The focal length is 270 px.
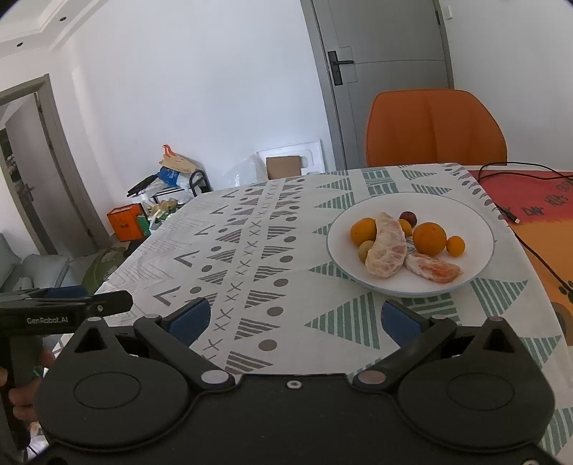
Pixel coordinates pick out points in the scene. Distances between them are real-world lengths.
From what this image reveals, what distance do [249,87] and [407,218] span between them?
1622mm

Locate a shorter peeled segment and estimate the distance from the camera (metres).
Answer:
(433,269), 0.253 metres

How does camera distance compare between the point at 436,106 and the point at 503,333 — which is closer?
the point at 503,333

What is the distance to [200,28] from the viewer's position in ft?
4.397

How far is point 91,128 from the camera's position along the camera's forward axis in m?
1.858

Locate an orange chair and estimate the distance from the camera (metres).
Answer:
(435, 129), 0.712 metres

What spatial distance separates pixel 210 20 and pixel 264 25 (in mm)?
395

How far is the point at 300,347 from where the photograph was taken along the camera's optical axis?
0.240m

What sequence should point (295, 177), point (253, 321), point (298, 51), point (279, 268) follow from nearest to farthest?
point (253, 321) < point (279, 268) < point (295, 177) < point (298, 51)

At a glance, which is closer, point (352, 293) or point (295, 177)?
point (352, 293)

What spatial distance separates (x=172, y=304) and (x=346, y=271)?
23.7 centimetres

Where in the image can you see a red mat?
(530, 193)

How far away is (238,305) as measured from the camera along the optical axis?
1.011 feet

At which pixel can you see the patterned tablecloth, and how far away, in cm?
(251, 250), 40.2 cm

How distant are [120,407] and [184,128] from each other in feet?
6.896

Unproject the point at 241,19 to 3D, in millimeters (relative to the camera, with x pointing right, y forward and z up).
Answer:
(-352, 1288, 1421)

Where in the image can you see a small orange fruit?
(456, 246)

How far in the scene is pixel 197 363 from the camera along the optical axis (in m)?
0.060

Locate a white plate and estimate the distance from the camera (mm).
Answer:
(468,265), 247 mm

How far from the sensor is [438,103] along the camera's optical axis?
26.93 inches

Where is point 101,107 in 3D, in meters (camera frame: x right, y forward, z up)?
(-1.758, 1.730, 1.178)

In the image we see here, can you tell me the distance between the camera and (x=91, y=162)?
6.609ft

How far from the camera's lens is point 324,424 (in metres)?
0.042
